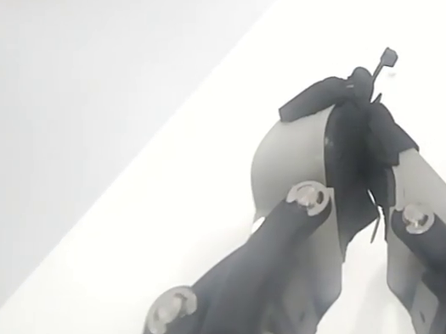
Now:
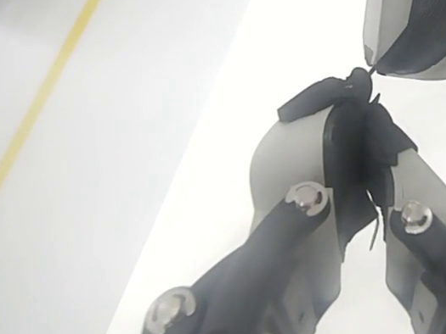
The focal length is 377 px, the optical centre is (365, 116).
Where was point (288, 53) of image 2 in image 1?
[288, 73]
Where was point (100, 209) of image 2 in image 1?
out of view
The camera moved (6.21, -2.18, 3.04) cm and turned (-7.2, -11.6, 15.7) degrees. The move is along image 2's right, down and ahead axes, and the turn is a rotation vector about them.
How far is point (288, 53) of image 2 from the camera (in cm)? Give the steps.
Same point in image 1: (288, 73)
Lens distortion: small
Corrected for the turn = (288, 73) rotated by (7.2, 11.6, -15.7) degrees = (349, 38)
Shift in x = 349 - 288 = 61 px
Pixels from centre = 349 - 365 = -16 px
Depth = (focal length * move right - pixels from centre * move ahead) / shift = (377 * 6.21 - (-16) * 3.04) / 61 = (2341.17 - (-48.64)) / 61 = 2389.81 / 61 = 39.2 cm
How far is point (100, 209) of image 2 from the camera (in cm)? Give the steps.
Same point in image 1: out of view, so can't triangulate
Estimated depth ≈ 139.8 cm
